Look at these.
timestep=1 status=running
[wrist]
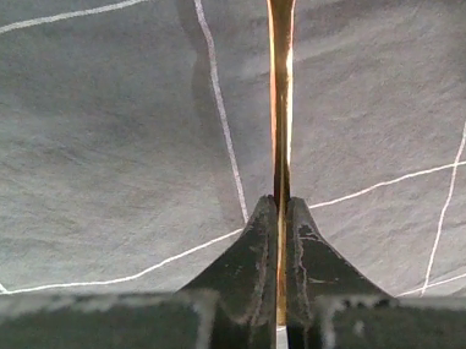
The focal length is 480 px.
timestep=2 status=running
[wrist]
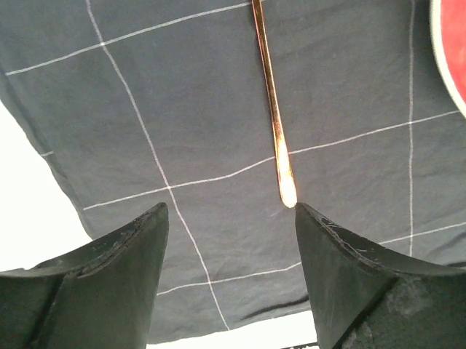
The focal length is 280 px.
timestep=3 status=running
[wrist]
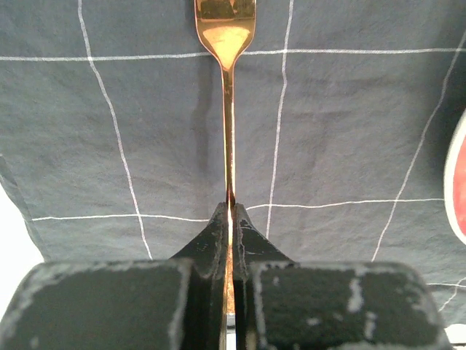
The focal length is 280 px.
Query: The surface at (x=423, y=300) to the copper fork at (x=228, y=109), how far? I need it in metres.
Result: 0.100 m.
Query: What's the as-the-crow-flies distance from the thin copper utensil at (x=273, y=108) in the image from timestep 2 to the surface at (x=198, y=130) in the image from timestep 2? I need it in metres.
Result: 0.050 m.
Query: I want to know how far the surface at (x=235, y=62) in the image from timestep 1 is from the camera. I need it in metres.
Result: 0.127 m.
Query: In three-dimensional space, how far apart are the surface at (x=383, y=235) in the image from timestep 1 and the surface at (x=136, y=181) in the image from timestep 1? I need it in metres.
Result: 0.116 m.
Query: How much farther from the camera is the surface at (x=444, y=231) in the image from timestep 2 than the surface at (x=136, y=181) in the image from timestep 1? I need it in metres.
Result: 0.084 m.
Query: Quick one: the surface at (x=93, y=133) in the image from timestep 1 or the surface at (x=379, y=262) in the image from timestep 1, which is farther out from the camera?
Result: The surface at (x=379, y=262) in the image from timestep 1.
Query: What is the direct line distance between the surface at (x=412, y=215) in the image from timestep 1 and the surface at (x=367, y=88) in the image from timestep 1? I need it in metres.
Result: 0.081 m.
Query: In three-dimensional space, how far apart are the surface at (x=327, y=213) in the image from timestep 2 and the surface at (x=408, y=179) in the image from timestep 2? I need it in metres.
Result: 0.064 m.
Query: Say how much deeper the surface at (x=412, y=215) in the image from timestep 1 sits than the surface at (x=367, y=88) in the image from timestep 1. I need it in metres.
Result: 0.057 m.
